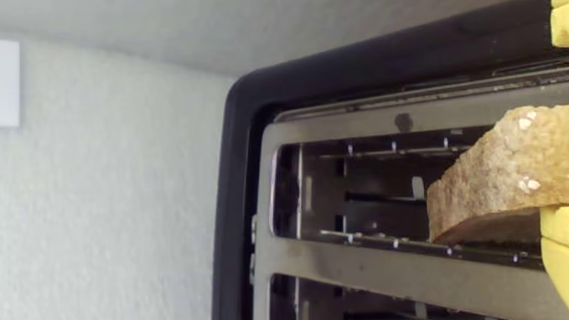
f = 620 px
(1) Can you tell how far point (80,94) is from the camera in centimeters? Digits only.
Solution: 48.6
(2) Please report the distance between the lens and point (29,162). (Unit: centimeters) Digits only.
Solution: 43.9
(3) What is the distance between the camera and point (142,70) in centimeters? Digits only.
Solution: 52.8
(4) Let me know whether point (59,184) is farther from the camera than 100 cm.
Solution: No.
